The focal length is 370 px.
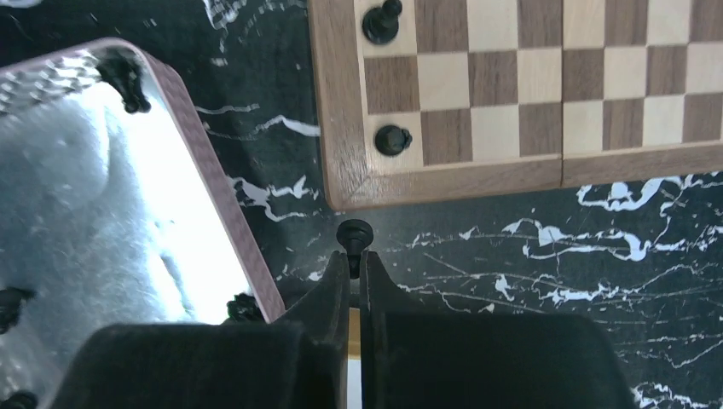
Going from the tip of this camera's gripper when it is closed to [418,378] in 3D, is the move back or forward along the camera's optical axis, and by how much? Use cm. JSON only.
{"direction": "back", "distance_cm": 11.8}

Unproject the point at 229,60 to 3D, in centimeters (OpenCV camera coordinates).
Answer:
(-7.6, -8.4, 21.0)

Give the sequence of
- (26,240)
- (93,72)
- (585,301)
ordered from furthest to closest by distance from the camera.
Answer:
(585,301)
(26,240)
(93,72)

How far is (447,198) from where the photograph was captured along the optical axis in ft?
0.713

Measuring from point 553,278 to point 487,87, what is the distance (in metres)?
0.148

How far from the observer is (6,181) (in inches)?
7.78

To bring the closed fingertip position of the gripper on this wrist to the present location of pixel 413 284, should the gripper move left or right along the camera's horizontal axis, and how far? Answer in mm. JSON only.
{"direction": "right", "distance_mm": 37}

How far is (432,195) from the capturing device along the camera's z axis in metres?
0.215

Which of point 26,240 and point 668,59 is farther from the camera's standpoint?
point 668,59

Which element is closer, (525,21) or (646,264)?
(525,21)

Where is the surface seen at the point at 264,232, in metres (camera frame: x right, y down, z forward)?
(-0.060, 0.015, 0.228)

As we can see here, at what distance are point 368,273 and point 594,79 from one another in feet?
0.661

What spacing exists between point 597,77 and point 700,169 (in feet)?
0.334

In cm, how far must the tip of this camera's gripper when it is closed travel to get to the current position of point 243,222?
9.5

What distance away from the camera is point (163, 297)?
0.220m

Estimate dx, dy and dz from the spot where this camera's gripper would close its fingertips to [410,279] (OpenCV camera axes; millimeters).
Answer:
(34, 28, 99)

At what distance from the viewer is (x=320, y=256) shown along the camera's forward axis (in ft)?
0.774

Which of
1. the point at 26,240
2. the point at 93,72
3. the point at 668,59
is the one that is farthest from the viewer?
the point at 668,59

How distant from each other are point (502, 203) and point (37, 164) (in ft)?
0.912

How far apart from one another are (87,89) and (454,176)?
208 mm

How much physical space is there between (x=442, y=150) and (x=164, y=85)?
0.478 ft

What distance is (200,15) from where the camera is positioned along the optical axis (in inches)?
8.05

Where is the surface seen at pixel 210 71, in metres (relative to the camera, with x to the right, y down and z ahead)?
(-0.087, -0.078, 0.210)

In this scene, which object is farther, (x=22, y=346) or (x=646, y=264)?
(x=646, y=264)

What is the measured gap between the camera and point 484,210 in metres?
0.249

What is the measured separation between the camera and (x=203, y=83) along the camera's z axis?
210mm

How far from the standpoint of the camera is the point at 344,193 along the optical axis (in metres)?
0.207
